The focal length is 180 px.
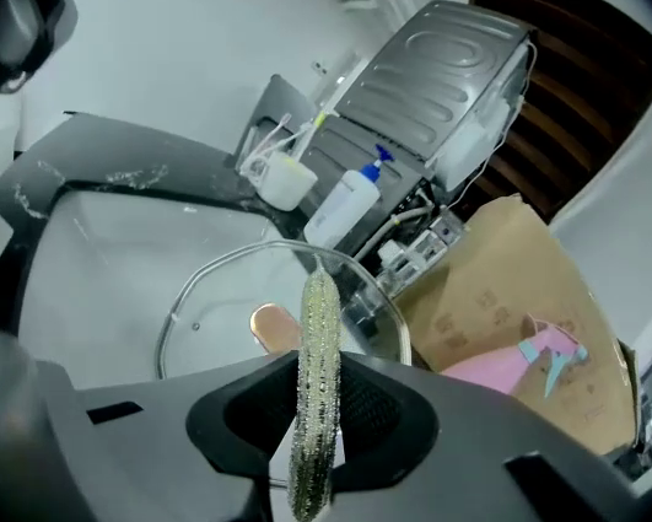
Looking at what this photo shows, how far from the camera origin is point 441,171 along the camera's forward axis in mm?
508

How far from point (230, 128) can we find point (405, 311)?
2.012m

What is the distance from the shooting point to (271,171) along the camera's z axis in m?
0.306

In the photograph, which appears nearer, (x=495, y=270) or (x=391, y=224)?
(x=495, y=270)

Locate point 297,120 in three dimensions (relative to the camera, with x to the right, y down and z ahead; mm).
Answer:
(-305, -1533, 1723)

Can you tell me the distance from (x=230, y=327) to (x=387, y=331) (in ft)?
0.792

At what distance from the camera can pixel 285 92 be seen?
4.625 ft

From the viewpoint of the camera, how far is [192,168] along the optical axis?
0.251 meters

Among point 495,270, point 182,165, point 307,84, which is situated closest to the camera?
point 495,270

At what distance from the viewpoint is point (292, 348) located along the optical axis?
0.464ft

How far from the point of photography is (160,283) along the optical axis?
0.195 m

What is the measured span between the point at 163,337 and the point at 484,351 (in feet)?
1.421

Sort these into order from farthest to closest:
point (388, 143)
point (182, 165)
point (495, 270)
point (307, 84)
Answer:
point (307, 84) → point (388, 143) → point (182, 165) → point (495, 270)

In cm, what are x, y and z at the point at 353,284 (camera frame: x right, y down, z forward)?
(4.3, 3.8, 29.5)

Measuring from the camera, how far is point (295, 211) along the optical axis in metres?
0.386

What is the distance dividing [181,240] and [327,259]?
0.220 meters

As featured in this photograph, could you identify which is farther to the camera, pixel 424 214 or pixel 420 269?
pixel 424 214

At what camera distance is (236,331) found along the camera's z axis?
0.874ft

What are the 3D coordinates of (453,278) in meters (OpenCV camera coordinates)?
(0.195, 0.027, 0.251)

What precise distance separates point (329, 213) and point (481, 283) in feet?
0.837

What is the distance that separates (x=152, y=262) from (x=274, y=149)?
319 mm

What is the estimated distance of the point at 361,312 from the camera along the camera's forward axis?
27.6 centimetres

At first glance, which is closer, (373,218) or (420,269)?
(420,269)
